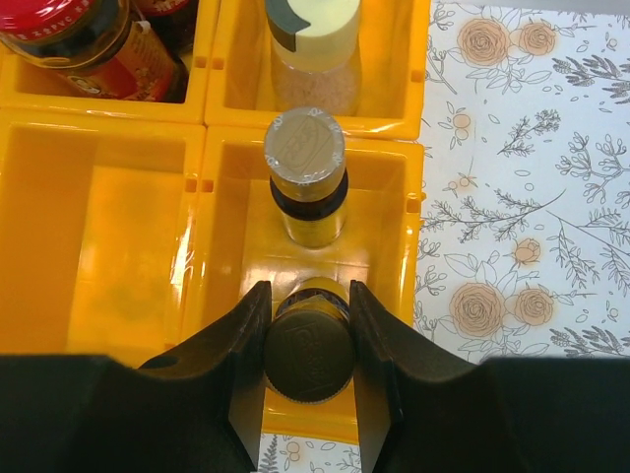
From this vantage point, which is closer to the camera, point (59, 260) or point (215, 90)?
point (215, 90)

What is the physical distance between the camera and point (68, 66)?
0.19m

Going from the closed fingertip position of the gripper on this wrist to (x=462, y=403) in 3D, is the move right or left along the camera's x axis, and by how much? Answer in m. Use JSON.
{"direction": "right", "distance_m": 0.018}

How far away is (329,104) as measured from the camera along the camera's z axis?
24.5 cm

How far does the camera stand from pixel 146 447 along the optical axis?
0.05 meters

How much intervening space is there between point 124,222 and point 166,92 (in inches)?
3.96

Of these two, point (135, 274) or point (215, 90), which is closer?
point (215, 90)

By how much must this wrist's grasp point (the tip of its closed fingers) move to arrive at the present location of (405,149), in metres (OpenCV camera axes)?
(0.050, -0.068, 0.058)

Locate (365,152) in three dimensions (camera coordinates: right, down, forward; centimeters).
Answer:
(2.7, -4.8, 20.9)

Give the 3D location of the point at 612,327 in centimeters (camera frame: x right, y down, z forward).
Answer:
(21.1, 6.2, 27.1)

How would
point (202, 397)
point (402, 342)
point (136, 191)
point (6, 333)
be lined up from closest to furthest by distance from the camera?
point (202, 397) → point (402, 342) → point (6, 333) → point (136, 191)

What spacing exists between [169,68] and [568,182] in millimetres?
290

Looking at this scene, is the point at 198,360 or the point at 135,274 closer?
the point at 198,360

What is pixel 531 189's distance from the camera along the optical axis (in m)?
0.28

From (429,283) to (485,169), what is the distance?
0.09m

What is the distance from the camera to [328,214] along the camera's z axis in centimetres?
17.8

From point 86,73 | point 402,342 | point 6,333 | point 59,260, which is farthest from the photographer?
point 59,260

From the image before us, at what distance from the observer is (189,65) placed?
0.934ft

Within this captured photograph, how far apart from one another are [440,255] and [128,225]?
0.23m

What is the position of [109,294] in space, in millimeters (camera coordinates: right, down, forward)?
(-150, 39, 280)

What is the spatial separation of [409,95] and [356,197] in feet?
0.29

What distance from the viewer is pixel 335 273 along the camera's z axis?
10.91 inches

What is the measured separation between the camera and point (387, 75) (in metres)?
0.28

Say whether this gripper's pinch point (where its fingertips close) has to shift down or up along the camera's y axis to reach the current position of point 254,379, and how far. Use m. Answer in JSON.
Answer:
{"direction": "down", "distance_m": 0.019}

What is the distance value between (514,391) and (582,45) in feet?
1.17

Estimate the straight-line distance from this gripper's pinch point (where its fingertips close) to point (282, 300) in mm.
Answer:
131

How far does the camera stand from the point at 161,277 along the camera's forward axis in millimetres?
280
